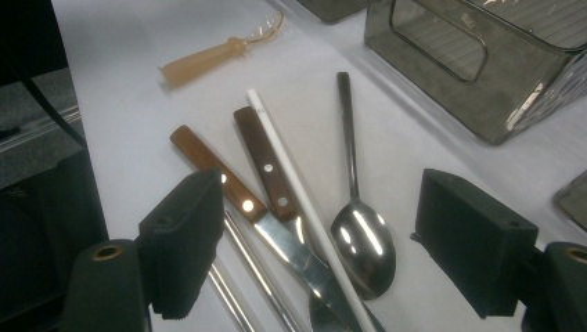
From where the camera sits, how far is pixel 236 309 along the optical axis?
16.0cm

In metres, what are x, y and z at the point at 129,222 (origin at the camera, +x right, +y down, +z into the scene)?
(-0.106, 0.036, 0.193)

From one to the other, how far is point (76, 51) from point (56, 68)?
4.220ft

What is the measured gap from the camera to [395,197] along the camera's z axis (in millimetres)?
191

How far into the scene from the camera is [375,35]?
0.847 feet

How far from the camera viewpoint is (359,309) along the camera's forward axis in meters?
0.150

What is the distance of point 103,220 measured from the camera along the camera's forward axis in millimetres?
207

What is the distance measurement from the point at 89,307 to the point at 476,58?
0.710 ft

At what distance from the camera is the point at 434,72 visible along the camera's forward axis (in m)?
0.218

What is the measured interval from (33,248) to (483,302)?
296mm

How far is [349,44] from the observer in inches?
11.06

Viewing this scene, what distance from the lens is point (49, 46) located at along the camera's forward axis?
1199 mm

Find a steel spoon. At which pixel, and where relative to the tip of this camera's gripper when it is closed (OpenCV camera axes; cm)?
(363, 234), offset (3.0, 3.2, 5.5)

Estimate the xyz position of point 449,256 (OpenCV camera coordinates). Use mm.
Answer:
(43, 25, 83)

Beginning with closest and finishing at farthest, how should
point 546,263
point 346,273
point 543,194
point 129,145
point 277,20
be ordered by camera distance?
point 546,263, point 346,273, point 543,194, point 129,145, point 277,20

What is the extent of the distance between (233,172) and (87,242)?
5.46 inches

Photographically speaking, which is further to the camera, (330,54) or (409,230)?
(330,54)

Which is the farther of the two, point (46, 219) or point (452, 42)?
point (46, 219)
